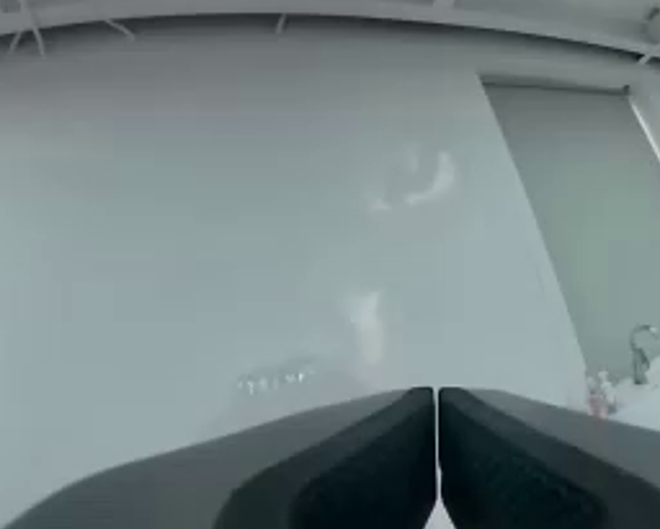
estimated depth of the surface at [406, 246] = 139.3 cm
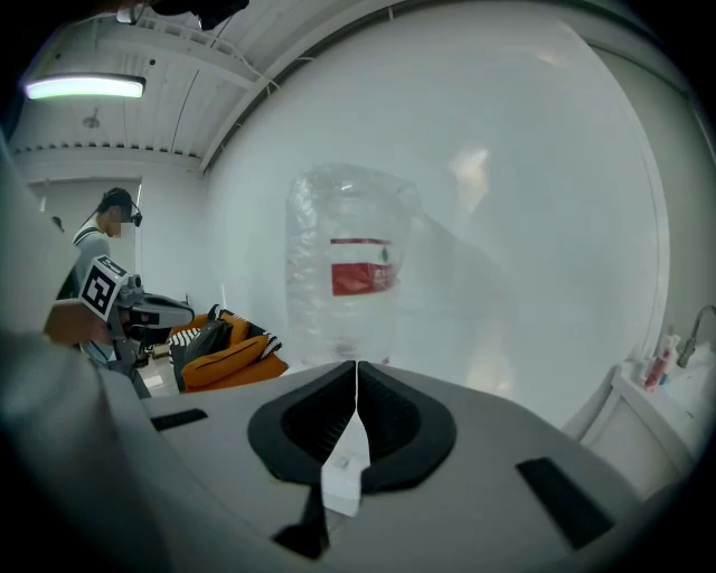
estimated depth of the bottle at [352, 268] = 28.8 cm
